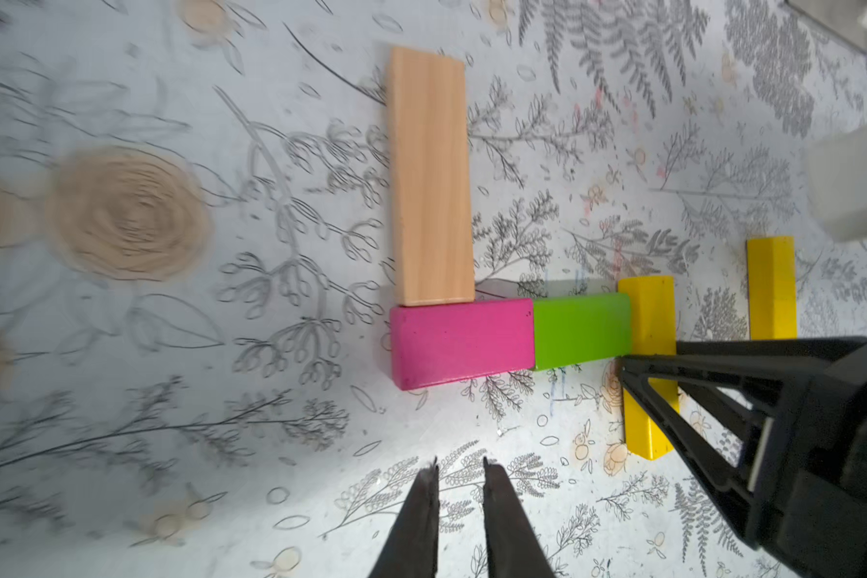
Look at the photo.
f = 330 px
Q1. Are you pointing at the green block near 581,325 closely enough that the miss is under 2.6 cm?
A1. No

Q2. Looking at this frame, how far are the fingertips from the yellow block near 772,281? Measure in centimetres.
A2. Approx. 25.7 cm

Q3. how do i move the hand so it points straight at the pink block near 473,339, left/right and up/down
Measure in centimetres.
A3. Right: 0.8 cm; up: 1.4 cm

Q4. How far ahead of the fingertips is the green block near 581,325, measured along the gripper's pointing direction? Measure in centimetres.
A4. Approx. 7.0 cm

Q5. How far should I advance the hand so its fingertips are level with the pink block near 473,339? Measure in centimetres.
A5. Approx. 4.7 cm

